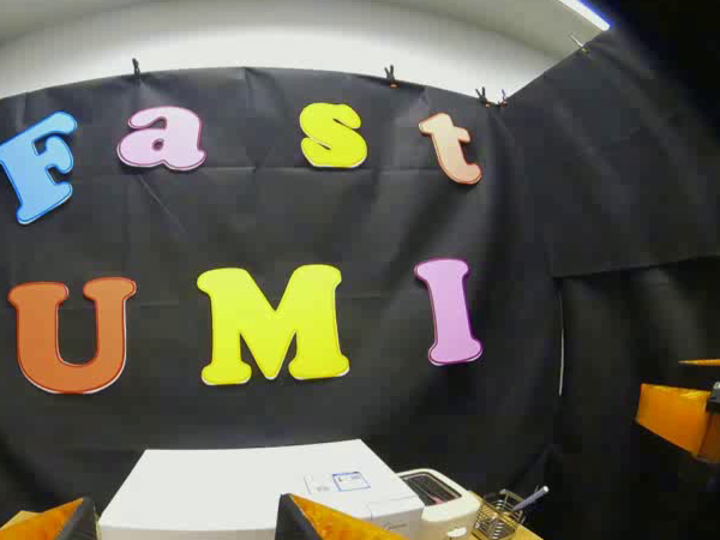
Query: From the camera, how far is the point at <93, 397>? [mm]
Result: ~590 mm
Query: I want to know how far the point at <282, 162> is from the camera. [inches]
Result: ~35.7 in
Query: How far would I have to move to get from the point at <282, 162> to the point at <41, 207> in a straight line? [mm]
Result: ~588 mm
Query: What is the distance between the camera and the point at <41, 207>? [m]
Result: ~0.638 m
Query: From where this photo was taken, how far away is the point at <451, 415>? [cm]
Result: ~88.7 cm
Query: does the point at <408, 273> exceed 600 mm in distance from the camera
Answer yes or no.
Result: yes
